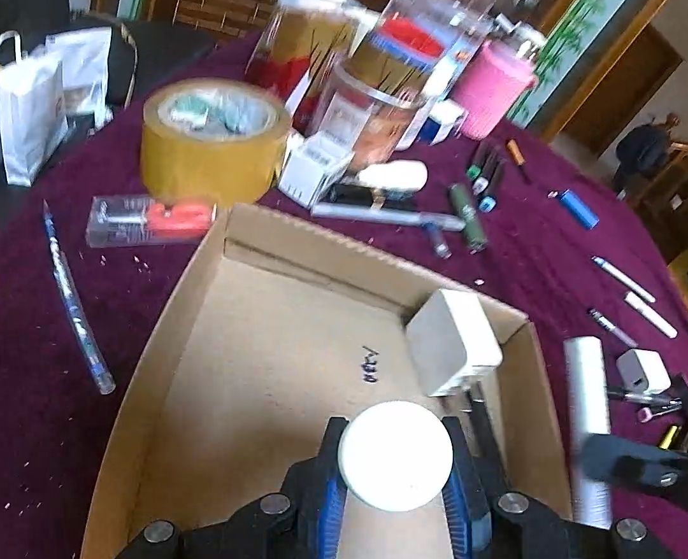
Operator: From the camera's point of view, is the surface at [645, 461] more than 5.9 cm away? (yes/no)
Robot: Yes.
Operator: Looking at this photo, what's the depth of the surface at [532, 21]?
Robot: 97.9 cm.
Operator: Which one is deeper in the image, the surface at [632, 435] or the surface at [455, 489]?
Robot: The surface at [632, 435].
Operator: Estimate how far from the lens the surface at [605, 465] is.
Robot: 11.1 cm.
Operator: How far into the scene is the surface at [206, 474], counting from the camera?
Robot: 14.8 cm.
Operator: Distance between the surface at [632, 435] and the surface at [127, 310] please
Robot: 40.6 cm.
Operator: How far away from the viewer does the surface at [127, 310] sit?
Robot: 19.0 cm.
